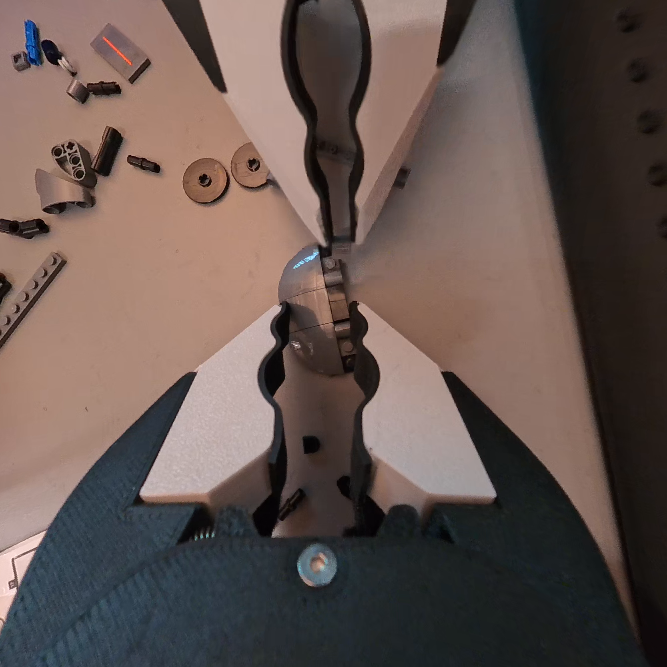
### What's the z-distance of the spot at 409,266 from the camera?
16.0 cm

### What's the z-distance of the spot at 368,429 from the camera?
7.6 cm

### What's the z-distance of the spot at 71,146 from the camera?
16.8 cm

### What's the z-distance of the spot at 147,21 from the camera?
17.7 cm

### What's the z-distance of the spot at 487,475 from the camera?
6.7 cm

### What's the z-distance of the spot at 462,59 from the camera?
16.6 cm

